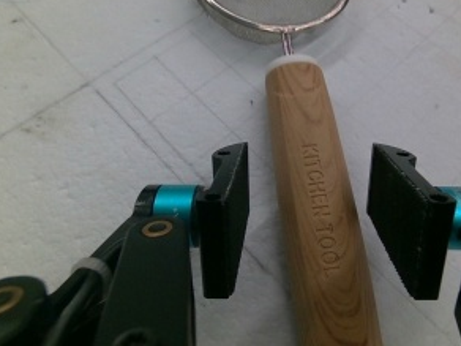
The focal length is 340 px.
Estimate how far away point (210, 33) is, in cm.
14.9
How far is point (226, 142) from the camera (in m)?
0.126
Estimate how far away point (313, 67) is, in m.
0.123
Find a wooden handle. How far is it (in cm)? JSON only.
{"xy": [332, 288], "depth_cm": 9.3}
